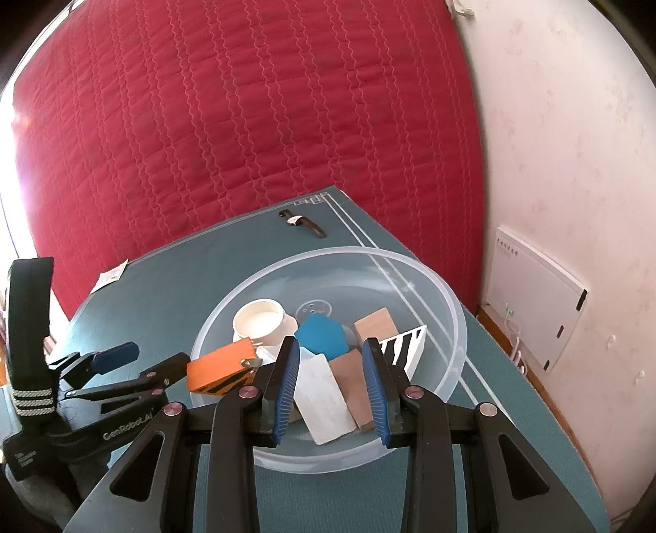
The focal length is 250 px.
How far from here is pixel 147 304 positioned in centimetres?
35.6

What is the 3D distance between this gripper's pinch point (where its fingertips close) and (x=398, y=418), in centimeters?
6.6

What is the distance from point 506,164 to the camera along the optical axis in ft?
1.869

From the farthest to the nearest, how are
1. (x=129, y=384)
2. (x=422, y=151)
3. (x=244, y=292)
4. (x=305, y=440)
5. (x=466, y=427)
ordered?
(x=422, y=151) → (x=244, y=292) → (x=305, y=440) → (x=129, y=384) → (x=466, y=427)

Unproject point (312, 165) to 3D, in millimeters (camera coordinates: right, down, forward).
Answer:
(-42, -285, 590)

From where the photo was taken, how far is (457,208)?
709 mm

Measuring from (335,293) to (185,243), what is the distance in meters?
0.478

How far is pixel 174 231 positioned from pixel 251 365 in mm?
604

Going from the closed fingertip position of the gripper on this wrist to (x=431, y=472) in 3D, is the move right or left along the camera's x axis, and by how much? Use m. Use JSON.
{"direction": "right", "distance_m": 0.023}

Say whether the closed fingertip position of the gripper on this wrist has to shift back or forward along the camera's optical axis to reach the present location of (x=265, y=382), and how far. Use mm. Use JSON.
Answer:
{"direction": "back", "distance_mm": 41}

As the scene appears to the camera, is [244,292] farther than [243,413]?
Yes

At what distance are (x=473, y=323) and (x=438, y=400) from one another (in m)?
0.154

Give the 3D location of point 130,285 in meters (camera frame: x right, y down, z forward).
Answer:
(-0.453, 0.016, 0.447)

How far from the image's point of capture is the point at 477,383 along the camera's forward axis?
0.494 ft

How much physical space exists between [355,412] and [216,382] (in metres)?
0.099

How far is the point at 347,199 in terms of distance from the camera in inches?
20.64

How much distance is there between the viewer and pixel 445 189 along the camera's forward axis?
67.1cm

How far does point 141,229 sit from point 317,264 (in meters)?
0.615

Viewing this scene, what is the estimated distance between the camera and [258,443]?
0.066 metres

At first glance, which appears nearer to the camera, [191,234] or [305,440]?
[305,440]

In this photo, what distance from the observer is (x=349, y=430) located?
142 millimetres

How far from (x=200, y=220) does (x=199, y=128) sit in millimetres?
248

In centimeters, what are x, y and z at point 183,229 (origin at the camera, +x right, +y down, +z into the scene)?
(-39.8, -13.4, 60.3)

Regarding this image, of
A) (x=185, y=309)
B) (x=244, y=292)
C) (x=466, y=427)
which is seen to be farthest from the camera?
(x=185, y=309)

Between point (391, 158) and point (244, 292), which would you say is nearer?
point (244, 292)

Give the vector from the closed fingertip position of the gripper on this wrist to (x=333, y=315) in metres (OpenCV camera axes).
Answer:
(0.003, -0.001, 0.114)

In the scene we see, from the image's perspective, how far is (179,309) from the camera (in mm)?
321
